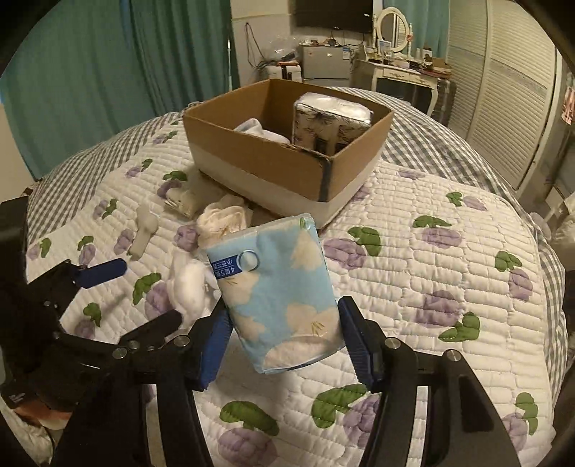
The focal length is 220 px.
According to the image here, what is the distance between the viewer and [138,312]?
0.185 metres

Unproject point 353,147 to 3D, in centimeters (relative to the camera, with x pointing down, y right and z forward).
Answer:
(-8.1, 5.8, 17.5)

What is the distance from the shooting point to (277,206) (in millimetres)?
232

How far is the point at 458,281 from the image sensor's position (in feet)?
0.540

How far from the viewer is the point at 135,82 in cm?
124.4

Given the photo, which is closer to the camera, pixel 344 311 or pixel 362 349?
pixel 362 349

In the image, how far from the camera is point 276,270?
9.8cm

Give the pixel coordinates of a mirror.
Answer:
[395,28]

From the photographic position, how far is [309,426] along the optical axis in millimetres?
123

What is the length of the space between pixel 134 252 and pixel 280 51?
1809 millimetres

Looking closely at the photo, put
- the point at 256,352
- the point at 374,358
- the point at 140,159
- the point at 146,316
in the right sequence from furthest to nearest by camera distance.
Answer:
the point at 140,159 > the point at 146,316 > the point at 256,352 > the point at 374,358

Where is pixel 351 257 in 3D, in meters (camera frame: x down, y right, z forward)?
(0.017, 0.065, 0.218)

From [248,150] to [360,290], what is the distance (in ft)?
0.551

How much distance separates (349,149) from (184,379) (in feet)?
0.618

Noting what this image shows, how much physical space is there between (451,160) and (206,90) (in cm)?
213.8

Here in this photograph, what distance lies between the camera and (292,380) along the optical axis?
149mm

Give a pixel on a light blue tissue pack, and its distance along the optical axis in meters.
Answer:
[276, 291], 0.098 meters

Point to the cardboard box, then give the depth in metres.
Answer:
(251, 154), 0.197 metres

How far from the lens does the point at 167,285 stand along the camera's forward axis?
0.173 metres

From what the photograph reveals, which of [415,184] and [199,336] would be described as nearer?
[199,336]

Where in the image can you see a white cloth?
(255, 129)
